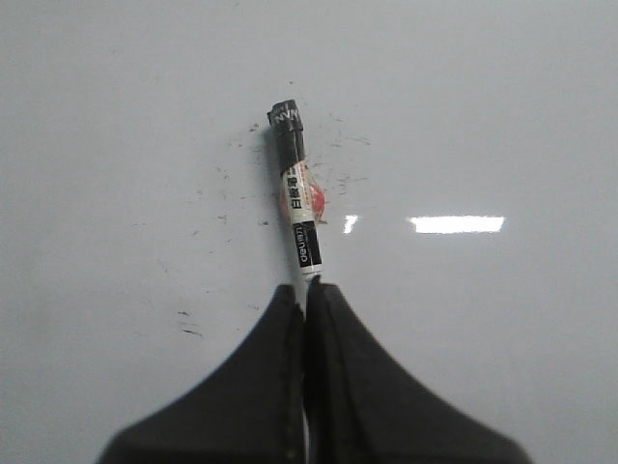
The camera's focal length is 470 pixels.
| estimated depth of the board at x=503, y=117 | 13 inches. |
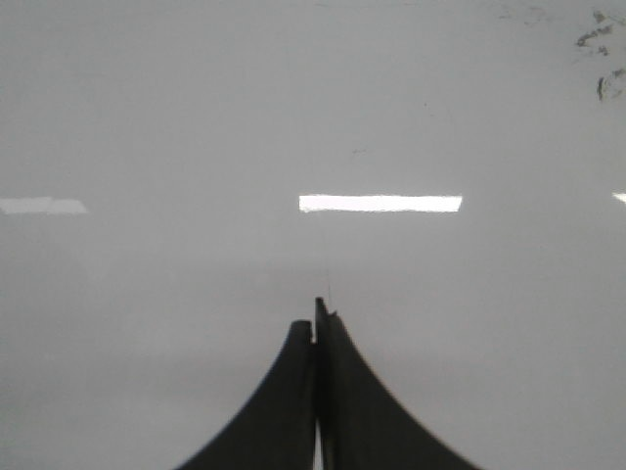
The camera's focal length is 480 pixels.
| estimated depth of the bare board at x=148, y=118 | 13 inches. |
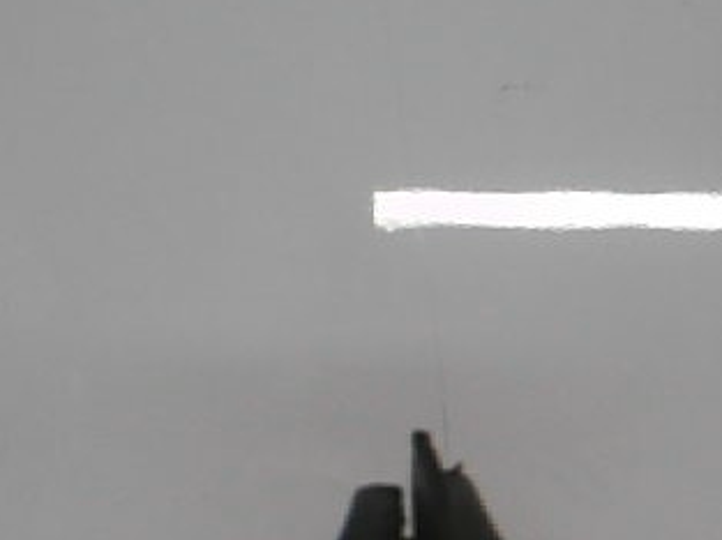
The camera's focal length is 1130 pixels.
| estimated depth of the whiteboard at x=17, y=8 | 13 inches. |
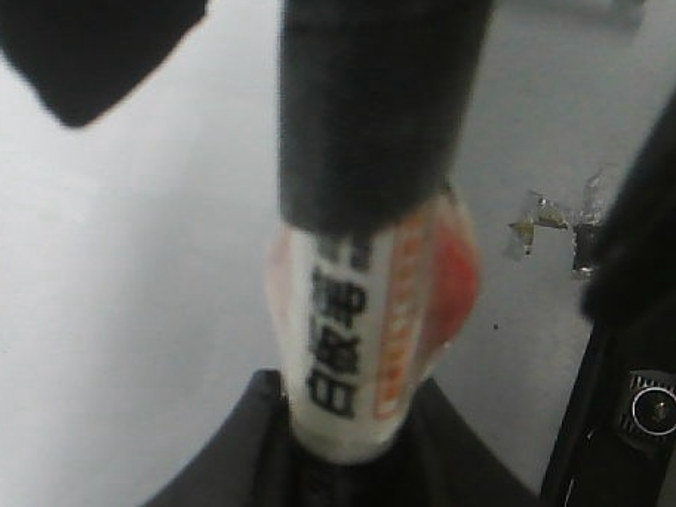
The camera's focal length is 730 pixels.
| estimated depth of the marker at x=353, y=368 | 3 inches. |
